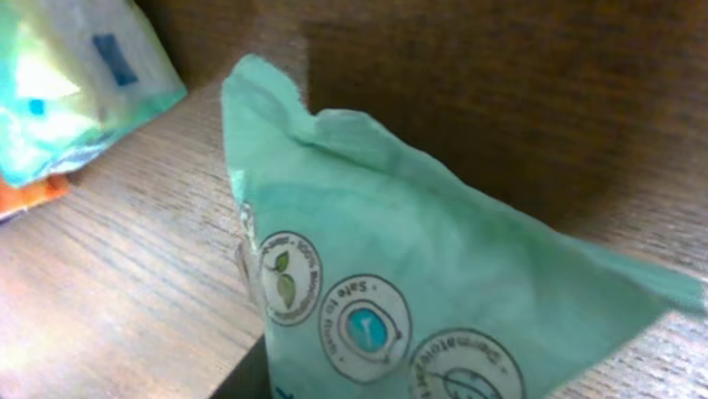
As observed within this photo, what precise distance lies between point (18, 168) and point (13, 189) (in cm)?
3.9

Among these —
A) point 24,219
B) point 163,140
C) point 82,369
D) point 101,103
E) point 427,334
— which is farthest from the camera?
point 82,369

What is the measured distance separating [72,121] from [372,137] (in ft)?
0.237

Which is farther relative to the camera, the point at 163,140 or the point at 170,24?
the point at 163,140

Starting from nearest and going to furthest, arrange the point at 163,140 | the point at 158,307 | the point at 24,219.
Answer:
the point at 163,140 → the point at 158,307 → the point at 24,219

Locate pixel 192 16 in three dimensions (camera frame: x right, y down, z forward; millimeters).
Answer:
(-39, -45, 102)

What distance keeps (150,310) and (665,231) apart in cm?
17.7

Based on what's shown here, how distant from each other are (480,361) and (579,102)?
1.73 inches

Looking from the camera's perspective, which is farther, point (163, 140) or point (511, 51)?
point (163, 140)

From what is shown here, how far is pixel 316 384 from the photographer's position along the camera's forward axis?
0.066 metres

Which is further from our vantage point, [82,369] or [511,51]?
[82,369]

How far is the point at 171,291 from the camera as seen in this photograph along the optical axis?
16.0cm

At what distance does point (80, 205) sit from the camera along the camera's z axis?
0.170m

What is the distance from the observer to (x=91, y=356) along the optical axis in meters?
0.235

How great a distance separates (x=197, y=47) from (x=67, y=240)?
0.136 m

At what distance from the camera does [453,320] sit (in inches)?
2.39

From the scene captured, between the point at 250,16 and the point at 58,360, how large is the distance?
0.934ft

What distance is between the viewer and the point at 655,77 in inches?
2.46

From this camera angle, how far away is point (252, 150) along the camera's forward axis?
7.6cm

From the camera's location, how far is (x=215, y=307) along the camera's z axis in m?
0.149

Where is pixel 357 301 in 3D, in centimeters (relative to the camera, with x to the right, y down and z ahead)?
(0.1, 1.5, 6.4)

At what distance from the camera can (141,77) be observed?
0.342 ft

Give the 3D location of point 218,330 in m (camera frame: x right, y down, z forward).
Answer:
(-0.050, 0.048, 0.154)
